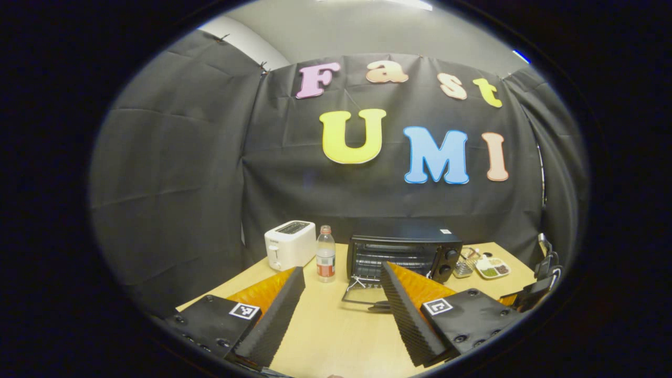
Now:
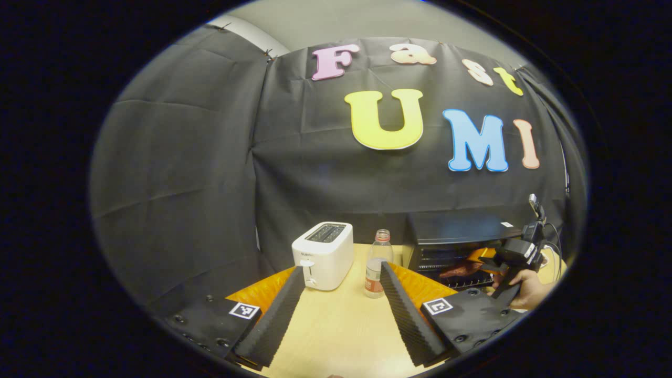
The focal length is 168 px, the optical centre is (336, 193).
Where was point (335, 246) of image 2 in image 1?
[296, 236]
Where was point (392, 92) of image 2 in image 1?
[360, 112]
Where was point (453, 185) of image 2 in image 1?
[409, 195]
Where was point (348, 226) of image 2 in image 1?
[311, 224]
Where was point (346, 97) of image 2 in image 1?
[321, 117]
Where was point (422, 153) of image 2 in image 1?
[382, 166]
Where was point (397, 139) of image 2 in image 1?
[358, 155]
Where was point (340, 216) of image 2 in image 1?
[308, 216]
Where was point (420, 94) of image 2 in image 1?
[384, 114]
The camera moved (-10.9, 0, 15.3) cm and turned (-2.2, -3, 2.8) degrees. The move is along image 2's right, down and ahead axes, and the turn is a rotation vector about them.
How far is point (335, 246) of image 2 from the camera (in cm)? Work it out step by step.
Same point in image 1: (296, 236)
Lens distortion: too large to triangulate
Estimated depth ~ 41.5 cm
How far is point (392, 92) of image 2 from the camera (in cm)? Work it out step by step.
Same point in image 1: (360, 112)
Lens distortion: too large to triangulate
Estimated depth ~ 61.0 cm
